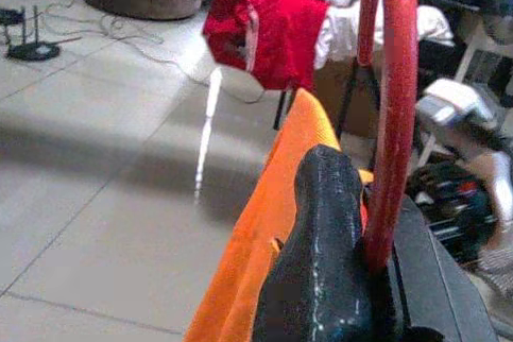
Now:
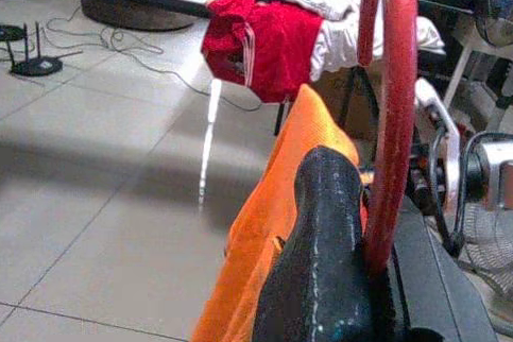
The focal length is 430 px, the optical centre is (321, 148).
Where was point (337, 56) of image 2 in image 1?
[342, 45]
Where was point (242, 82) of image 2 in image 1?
[244, 67]
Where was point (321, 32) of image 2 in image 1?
[327, 18]
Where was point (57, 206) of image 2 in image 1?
[50, 192]
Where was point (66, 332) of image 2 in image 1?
[54, 321]
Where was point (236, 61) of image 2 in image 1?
[238, 45]
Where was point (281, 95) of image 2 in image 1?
[284, 82]
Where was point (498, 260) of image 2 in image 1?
[498, 261]
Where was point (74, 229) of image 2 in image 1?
[66, 216]
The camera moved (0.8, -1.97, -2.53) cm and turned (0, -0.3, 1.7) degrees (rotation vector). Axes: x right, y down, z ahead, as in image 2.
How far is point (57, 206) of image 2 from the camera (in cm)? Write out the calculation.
In image 1: (50, 192)
Lens distortion: small
Corrected for the turn = (50, 192) rotated by (0, 0.3, -1.7) degrees = (55, 200)
Parallax in y = 200 − 206 = -6 px, too small to triangulate
Estimated depth ≈ 113.9 cm
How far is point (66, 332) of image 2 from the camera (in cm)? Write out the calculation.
In image 1: (54, 321)
Lens distortion: small
Corrected for the turn = (54, 321) rotated by (0, 0.3, -1.7) degrees = (62, 328)
Parallax in x = 62 − 66 = -4 px, too small to triangulate
Estimated depth ≈ 88.5 cm
